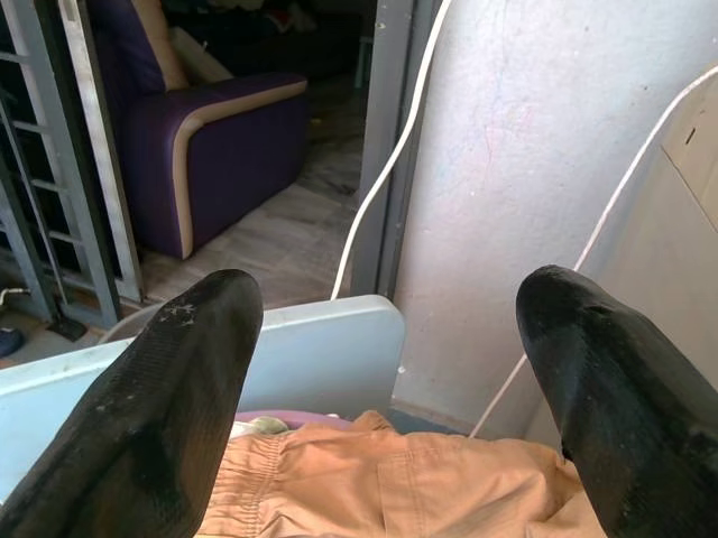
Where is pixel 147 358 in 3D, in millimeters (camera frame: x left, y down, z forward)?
(30, 13, 63)

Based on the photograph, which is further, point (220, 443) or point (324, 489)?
point (324, 489)

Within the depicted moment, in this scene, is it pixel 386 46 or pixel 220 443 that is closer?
pixel 220 443

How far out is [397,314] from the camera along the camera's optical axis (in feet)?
1.480

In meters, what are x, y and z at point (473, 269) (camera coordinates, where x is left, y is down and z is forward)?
(-0.196, 0.007, 0.820)

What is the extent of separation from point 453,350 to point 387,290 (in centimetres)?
19.1

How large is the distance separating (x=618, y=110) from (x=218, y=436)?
28.29 inches

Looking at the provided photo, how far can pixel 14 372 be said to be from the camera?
331 mm

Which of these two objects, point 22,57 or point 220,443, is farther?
point 22,57

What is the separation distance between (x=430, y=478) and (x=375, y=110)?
21.54 inches

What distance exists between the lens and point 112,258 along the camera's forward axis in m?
1.233

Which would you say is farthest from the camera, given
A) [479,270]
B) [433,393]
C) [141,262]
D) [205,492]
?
[141,262]

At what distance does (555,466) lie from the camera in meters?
0.274

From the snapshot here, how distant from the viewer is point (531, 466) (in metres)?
0.268

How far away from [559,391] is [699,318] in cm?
40.3

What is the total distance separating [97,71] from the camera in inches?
39.25

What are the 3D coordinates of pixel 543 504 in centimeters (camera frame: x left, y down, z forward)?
(-10.1, 13.6, 25.5)

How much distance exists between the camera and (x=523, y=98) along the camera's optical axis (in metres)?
0.664

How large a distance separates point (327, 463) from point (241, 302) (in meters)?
0.217

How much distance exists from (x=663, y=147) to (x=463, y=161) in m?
0.271

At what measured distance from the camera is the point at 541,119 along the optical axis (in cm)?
67.1

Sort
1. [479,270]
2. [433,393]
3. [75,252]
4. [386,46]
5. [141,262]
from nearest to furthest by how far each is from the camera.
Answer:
[386,46] → [479,270] → [433,393] → [75,252] → [141,262]

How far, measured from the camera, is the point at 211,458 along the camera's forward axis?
7.4 cm
